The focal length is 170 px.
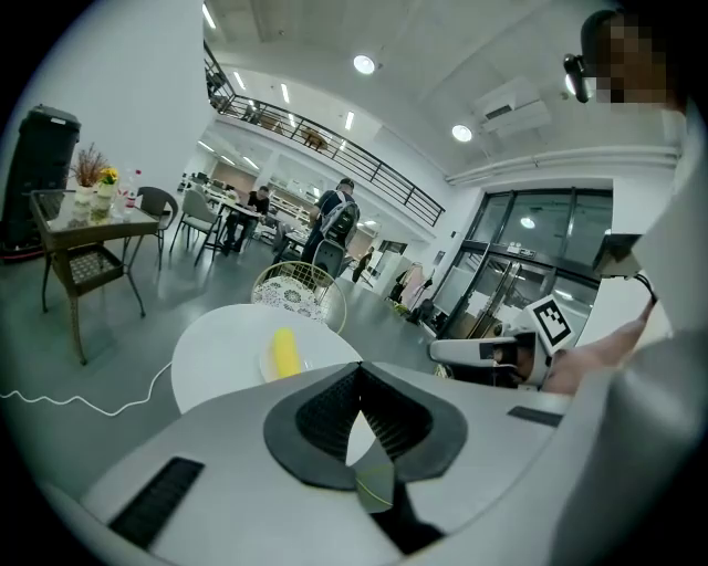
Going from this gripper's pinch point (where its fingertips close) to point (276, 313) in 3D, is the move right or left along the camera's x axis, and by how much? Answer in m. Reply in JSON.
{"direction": "left", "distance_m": 0.270}

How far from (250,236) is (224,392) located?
346.4cm

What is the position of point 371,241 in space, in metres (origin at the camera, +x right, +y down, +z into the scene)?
(0.573, -1.544, 5.972)

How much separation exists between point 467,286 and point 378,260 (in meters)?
3.197

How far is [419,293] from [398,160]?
4038 mm

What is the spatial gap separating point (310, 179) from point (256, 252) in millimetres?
2990

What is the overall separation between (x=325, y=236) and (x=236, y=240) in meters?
2.263

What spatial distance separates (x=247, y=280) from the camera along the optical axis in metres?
1.931

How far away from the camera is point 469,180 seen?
13.022ft

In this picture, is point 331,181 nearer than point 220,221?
No

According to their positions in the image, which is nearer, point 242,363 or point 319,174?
point 242,363

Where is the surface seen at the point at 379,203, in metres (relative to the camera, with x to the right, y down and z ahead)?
(0.719, -2.345, 4.601)

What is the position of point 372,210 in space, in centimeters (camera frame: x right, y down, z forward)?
(52.6, -229.7, 497.4)

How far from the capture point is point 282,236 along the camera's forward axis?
1.969 m

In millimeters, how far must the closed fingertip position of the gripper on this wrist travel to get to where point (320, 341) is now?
449

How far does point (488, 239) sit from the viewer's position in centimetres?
385.2

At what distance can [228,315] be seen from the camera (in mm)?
380

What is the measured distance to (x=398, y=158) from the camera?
14.131 ft

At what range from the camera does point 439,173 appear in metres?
4.655

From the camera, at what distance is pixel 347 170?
4089 millimetres

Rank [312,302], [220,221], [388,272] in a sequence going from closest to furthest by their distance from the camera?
[312,302], [220,221], [388,272]

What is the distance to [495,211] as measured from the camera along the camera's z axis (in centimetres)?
381.0

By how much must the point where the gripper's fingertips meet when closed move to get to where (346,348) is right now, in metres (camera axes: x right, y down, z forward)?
(-0.037, 0.169, 0.438)

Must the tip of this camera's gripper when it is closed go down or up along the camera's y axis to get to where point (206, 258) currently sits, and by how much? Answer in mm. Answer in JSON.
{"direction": "up", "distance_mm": 396}

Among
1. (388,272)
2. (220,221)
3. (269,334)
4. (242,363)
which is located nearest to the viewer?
(242,363)

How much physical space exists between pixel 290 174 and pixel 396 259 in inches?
172.98

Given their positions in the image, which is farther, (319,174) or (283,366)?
(319,174)
